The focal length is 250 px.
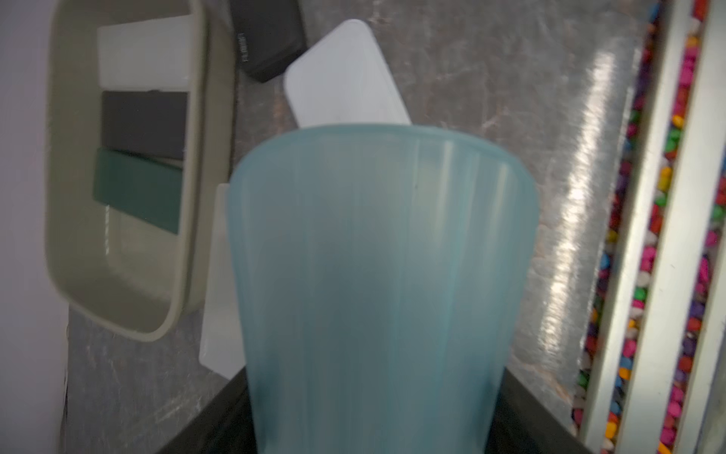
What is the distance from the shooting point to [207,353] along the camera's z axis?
288mm

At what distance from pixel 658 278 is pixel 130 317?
1.651 ft

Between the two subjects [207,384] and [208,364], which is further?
[207,384]

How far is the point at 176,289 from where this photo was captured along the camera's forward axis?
0.243 m

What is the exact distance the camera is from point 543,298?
19.4 centimetres

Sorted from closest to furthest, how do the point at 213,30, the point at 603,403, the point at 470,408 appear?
the point at 470,408, the point at 603,403, the point at 213,30

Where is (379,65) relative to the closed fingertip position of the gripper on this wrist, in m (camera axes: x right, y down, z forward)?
(0.011, -0.166, 0.104)

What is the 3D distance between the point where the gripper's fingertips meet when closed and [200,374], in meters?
0.345

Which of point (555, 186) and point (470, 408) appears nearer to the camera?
point (470, 408)

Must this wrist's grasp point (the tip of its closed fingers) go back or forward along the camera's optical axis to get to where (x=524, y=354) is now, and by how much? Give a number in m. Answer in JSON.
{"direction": "forward", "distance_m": 0.104}

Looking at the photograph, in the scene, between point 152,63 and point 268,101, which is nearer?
point 268,101

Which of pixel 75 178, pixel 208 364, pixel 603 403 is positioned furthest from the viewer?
pixel 75 178

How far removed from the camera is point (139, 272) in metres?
0.363

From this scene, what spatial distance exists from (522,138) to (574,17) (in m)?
0.082

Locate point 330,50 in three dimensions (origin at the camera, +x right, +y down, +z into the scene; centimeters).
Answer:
(-2.9, -13.6, 21.4)

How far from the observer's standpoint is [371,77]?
0.201 m

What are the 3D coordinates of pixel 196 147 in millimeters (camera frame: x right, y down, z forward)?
(-156, -66, 235)

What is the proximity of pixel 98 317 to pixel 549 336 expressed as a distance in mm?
468

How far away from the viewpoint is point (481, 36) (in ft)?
0.658

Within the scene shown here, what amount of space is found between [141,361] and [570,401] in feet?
1.708

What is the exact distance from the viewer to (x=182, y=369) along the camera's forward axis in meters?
0.342

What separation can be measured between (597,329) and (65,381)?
79.2cm

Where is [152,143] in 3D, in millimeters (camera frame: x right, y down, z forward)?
(-251, -89, 299)

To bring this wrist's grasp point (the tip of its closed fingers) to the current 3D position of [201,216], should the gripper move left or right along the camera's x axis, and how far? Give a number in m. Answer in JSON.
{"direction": "left", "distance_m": 0.165}

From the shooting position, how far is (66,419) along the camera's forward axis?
45.9 centimetres

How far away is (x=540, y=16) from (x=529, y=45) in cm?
1.9

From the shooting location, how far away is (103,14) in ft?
0.967
